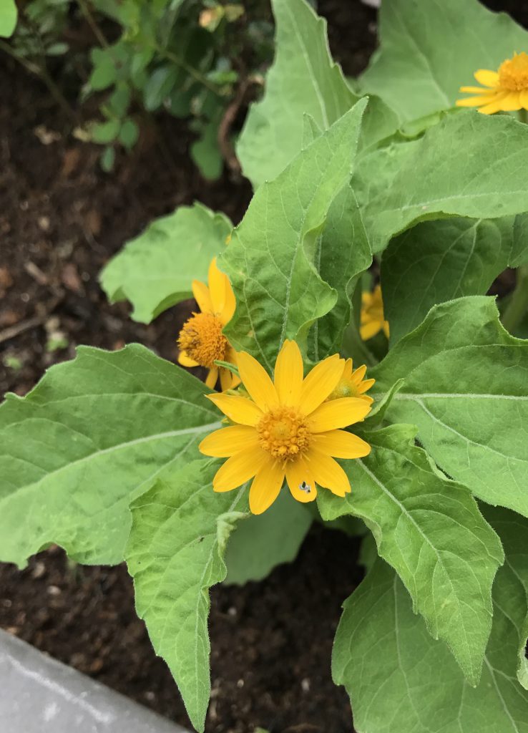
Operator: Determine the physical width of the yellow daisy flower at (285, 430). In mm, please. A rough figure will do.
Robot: Roughly 29 mm.
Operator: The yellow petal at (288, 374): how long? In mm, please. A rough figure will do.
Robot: Roughly 10 mm.
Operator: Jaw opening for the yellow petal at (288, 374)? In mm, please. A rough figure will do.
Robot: Roughly 4 mm.
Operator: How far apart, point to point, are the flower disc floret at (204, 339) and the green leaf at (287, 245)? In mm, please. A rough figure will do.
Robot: Roughly 24 mm.
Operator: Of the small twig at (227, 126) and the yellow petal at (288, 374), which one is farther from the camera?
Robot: The small twig.
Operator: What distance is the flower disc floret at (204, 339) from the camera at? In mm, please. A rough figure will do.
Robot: Roughly 179 mm.
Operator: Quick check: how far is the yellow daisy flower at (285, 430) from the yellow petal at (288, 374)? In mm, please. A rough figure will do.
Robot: Roughly 10 mm.
